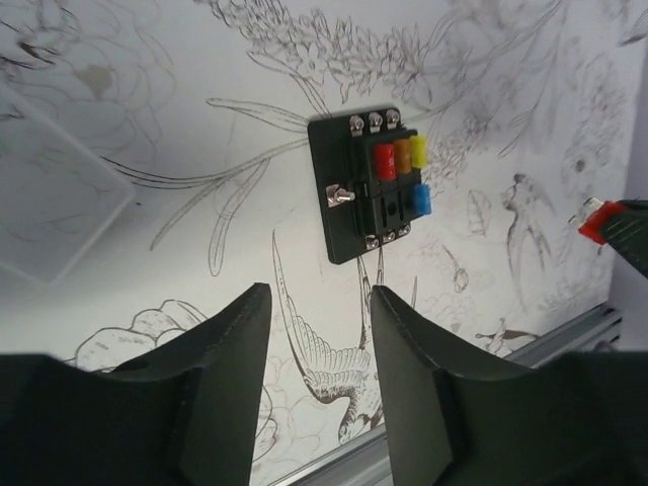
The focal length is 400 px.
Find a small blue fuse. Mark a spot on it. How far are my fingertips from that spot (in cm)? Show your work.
Where the fingertips would meet: pixel (307, 292), depth ~ 15.0 cm
Small blue fuse: pixel (421, 191), depth ~ 24.6 cm
Ahead = object depth - fingertip depth = 24.6 - 15.0 = 9.6 cm
Right of the fingertips ~ 6.7 cm
Down from the fingertips ~ -5.1 cm
Distance = sqrt(ahead**2 + right**2 + down**2) = sqrt(9.6**2 + 6.7**2 + (-5.1)**2) = 12.8 cm
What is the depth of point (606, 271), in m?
0.570
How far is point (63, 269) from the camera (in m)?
0.158
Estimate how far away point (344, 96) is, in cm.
23.1
